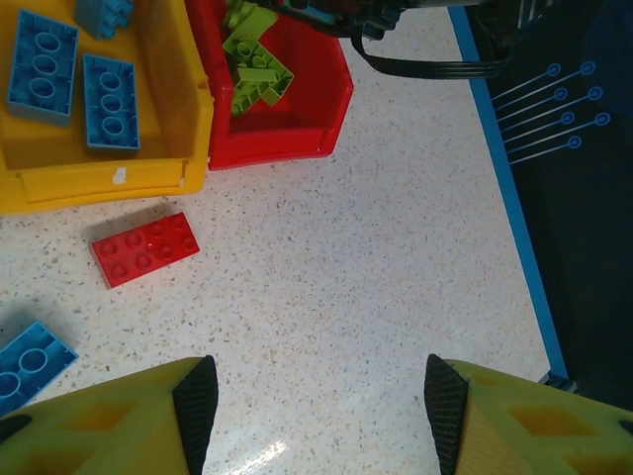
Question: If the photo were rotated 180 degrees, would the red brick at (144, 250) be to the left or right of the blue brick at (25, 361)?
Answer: left

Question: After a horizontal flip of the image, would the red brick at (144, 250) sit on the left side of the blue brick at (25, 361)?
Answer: yes

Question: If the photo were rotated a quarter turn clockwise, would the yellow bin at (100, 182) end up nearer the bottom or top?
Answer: top

